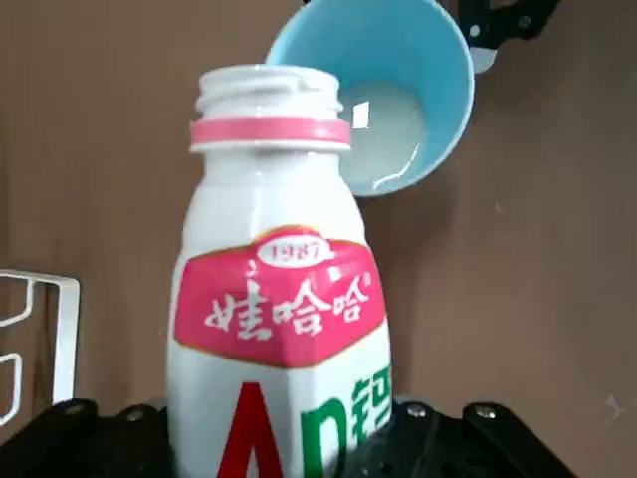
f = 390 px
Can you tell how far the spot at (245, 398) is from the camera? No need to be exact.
About 8 cm
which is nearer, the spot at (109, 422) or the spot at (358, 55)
The spot at (109, 422)
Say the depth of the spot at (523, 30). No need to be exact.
About 16 cm
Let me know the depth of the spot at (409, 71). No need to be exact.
About 18 cm
